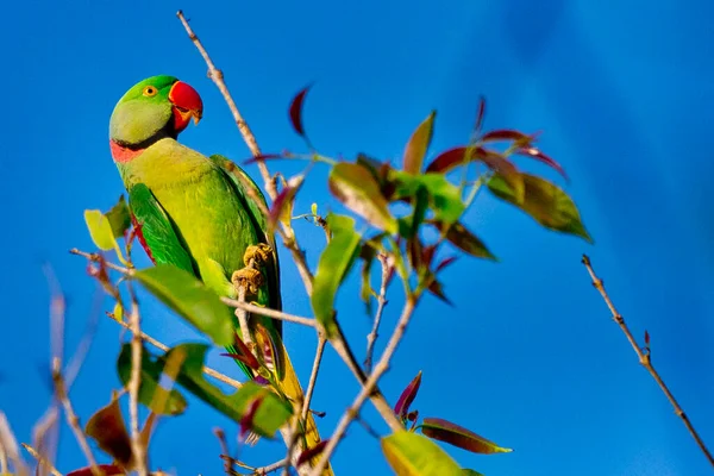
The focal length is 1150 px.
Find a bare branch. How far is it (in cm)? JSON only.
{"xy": [231, 106], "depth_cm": 89.8}
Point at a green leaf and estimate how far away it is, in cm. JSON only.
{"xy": [230, 401], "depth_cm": 82.6}
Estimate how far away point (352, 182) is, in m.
0.76
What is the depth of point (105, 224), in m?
0.90
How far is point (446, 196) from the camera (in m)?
0.76
